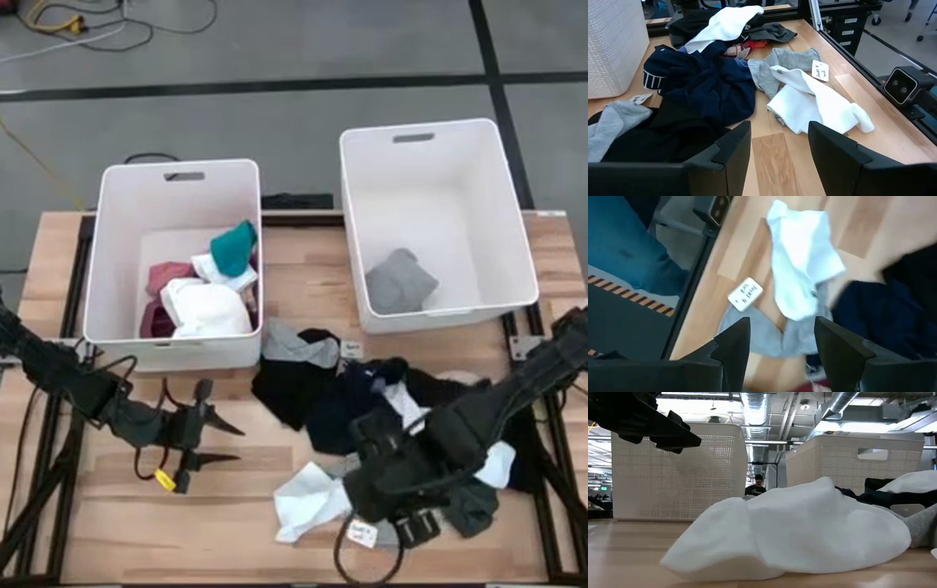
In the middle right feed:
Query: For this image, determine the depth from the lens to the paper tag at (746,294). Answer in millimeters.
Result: about 276 millimeters
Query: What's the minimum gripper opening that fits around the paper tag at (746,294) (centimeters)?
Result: about 5.1 centimeters
